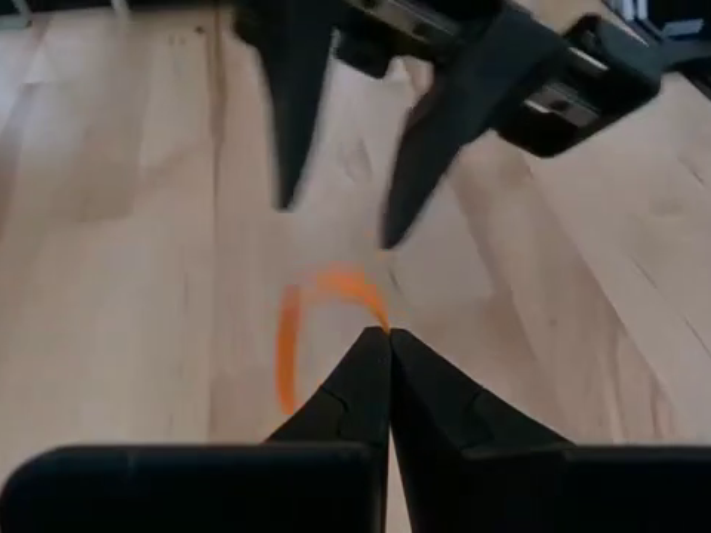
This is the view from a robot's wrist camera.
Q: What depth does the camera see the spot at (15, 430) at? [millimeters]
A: 188 millimeters
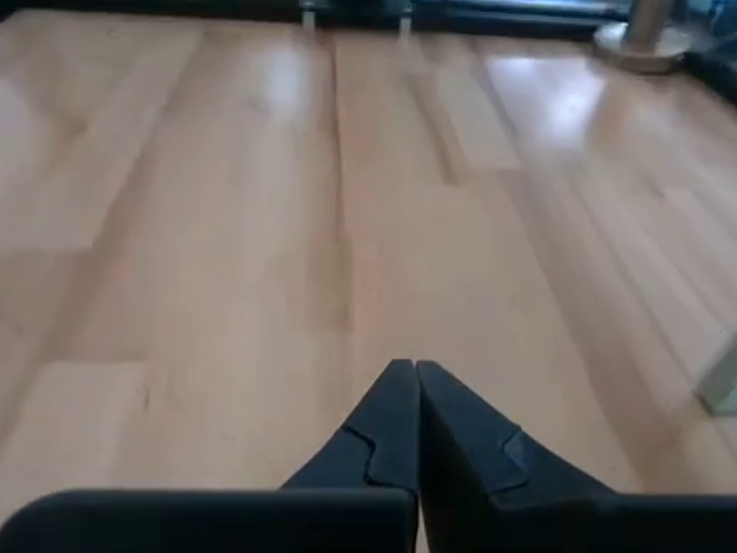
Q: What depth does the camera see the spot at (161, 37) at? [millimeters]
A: 545 millimeters
